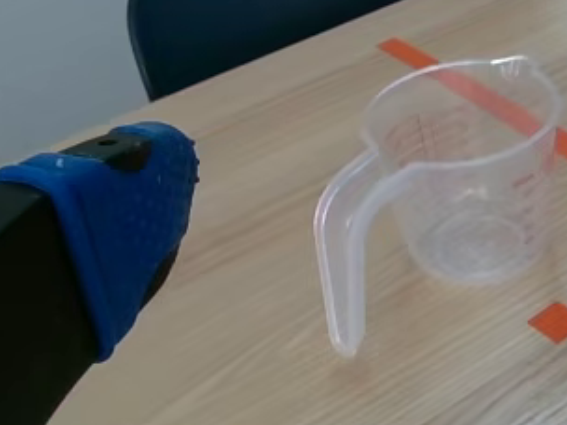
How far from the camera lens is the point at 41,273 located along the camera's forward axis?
88 mm

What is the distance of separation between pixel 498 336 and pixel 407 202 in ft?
0.25

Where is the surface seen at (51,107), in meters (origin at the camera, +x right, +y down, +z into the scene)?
(-0.478, -0.224, 1.631)

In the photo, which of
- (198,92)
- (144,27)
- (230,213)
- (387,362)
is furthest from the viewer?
(144,27)

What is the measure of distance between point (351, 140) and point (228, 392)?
20.8 centimetres

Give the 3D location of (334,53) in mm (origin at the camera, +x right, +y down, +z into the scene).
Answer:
(43, -134, 613)

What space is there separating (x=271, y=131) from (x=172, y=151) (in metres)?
0.43

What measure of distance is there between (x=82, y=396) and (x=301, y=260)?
5.00 inches

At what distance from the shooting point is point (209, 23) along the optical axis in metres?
0.70

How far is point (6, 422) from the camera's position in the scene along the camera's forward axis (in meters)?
0.09

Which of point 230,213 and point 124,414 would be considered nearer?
point 124,414

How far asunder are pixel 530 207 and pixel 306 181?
182mm

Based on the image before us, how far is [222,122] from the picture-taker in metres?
0.57

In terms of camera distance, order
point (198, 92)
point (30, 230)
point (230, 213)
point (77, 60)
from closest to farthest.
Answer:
point (30, 230) → point (230, 213) → point (198, 92) → point (77, 60)

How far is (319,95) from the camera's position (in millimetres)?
562

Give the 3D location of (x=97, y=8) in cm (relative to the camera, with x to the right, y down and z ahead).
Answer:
(-39.8, -44.7, 166.4)

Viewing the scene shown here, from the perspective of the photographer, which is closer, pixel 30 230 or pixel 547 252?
pixel 30 230

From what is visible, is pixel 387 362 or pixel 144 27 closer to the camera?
pixel 387 362

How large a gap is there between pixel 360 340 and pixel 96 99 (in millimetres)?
1468

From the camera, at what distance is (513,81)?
1.147ft

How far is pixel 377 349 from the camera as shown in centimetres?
34.9

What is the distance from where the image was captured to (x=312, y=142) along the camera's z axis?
510mm

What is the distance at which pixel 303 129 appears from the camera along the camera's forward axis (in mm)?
527
